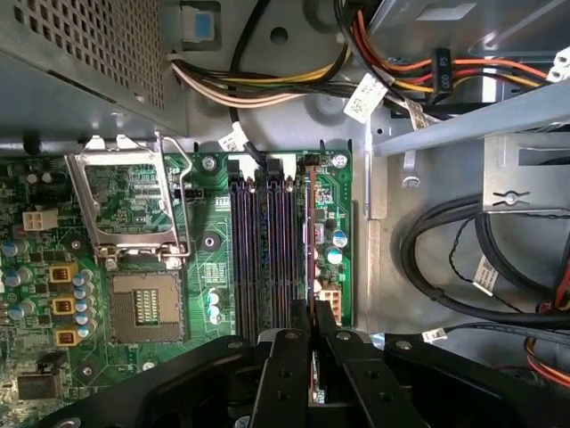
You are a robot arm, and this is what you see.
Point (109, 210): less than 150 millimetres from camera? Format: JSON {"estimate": false}
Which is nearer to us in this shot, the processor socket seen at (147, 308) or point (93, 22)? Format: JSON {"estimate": "point (93, 22)"}
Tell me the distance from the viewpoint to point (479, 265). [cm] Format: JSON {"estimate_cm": 21.5}
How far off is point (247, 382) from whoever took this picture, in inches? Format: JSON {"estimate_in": 4.3}
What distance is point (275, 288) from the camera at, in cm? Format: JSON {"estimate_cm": 19.7}
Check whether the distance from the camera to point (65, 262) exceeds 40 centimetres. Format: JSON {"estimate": false}
